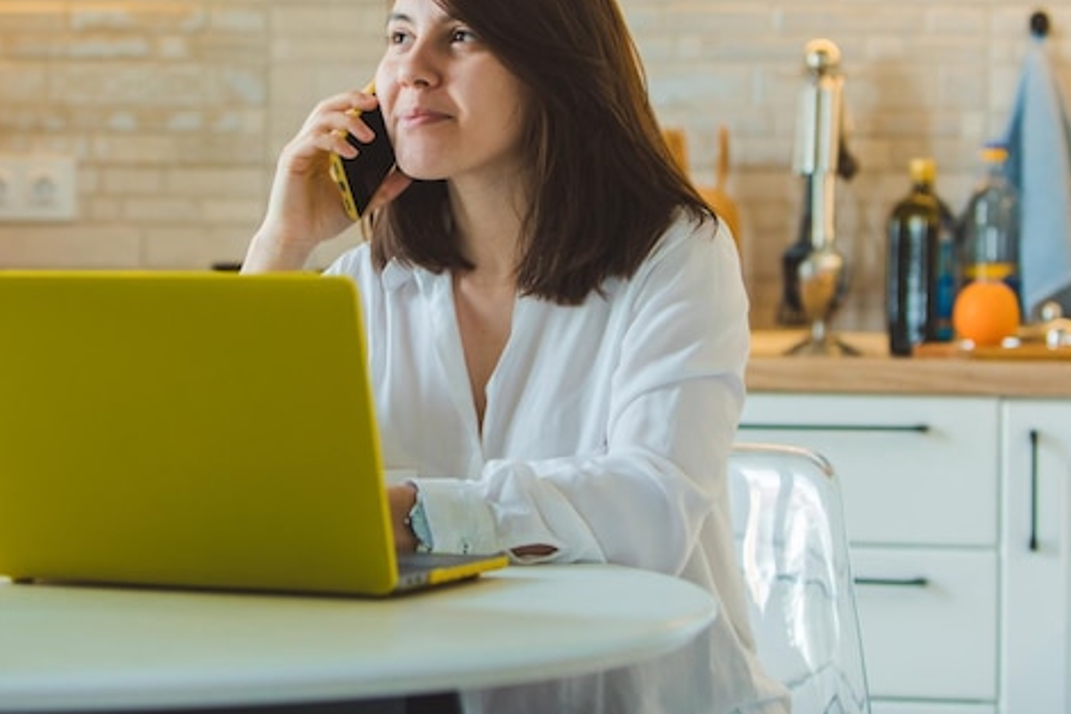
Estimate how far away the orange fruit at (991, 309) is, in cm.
325.4
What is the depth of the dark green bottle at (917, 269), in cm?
329.3
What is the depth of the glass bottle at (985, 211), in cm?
349.2
